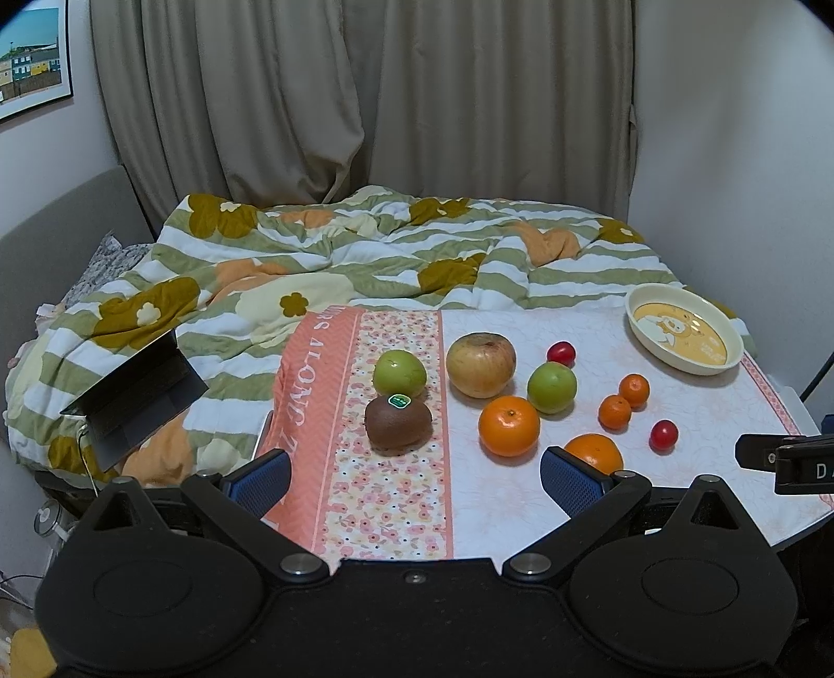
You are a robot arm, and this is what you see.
After rotating this photo by 180 degrees, is the dark laptop to the right or left of the brown kiwi?
1) right
2) left
1

If someone said the yellowish apple is nearer the camera than the dark laptop, would they be wrong or right?
1) right
2) wrong
1

Comparing closeness to the camera, which of these claims is a mistake: the yellowish apple is nearer or the dark laptop is nearer?
1) the yellowish apple is nearer
2) the dark laptop is nearer
2

If this photo were mirrored by mistake, on which side of the brown kiwi would the dark laptop appear, right or left?
1) right
2) left
1

Which way should a virtual pan shift the view, left or right, so that the cream bowl located at 682,337 drifts toward the edge?
1) left
2) right
1

